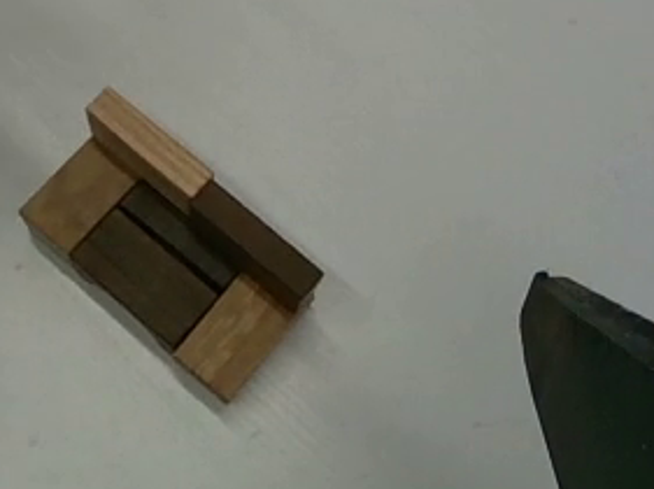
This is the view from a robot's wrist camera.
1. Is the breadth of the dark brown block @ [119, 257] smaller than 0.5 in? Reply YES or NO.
NO
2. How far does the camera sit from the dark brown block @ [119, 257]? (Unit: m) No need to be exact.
0.39 m
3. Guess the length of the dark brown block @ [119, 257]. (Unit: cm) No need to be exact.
6 cm
